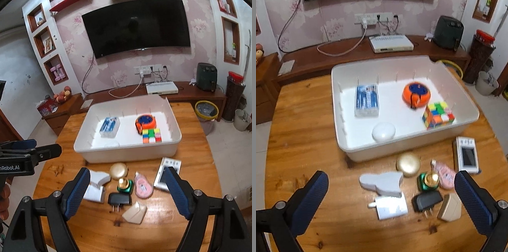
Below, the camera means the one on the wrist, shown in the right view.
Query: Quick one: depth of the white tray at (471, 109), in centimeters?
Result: Along the camera's viewing axis, the white tray at (471, 109) is 32.7 cm out.
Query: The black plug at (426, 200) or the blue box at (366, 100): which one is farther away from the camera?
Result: Ranking the black plug at (426, 200) and the blue box at (366, 100) by depth, the farther comes out as the blue box.
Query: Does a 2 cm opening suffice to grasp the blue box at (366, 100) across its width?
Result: No
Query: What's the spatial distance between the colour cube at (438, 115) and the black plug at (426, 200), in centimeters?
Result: The vector from the colour cube at (438, 115) to the black plug at (426, 200) has a length of 18.5 cm.
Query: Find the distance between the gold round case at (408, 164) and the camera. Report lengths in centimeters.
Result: From the lens, the gold round case at (408, 164) is about 30.6 cm away.
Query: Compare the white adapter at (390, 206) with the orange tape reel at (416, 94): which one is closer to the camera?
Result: Measured from the camera, the closer of the white adapter at (390, 206) and the orange tape reel at (416, 94) is the white adapter.
